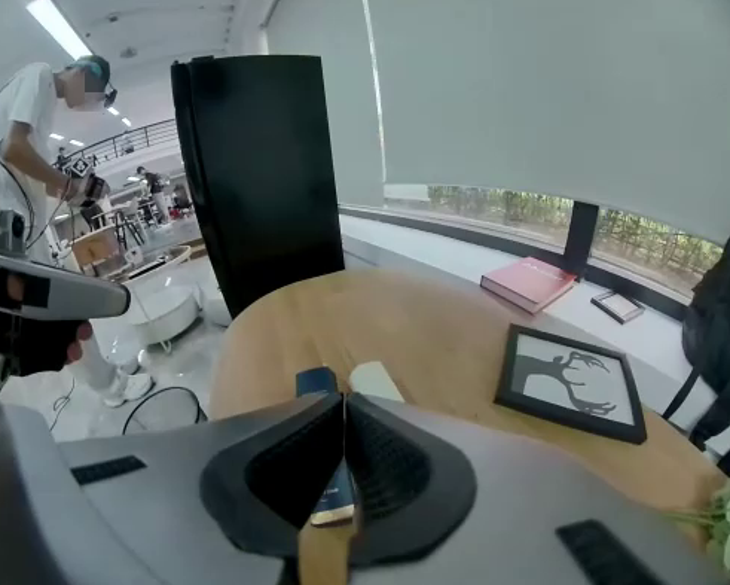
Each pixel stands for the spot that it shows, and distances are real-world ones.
What's the distance between the point at (x=418, y=283) and the point at (x=351, y=127)? 42.8 in
What distance is the point at (x=533, y=264) from the camera at? 24.4 in
For my depth test, please say which of the pink book and the point at (x=290, y=357) is the farther object. Don't guess: give "n/a" if it isn't shown. The pink book
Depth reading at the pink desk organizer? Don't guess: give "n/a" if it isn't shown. n/a
